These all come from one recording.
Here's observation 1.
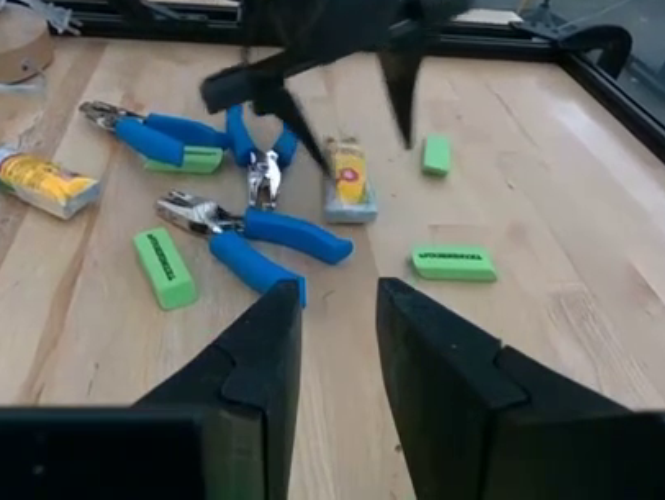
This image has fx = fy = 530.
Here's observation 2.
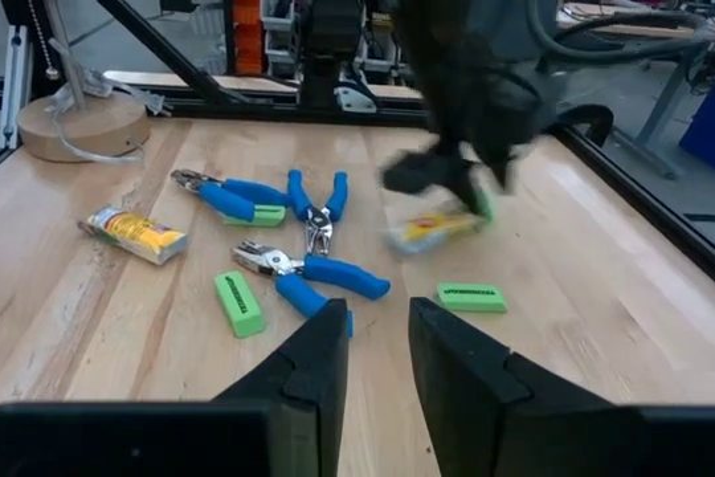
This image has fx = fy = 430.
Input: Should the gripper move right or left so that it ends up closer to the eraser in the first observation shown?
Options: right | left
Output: left
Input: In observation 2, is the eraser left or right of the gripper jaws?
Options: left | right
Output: left
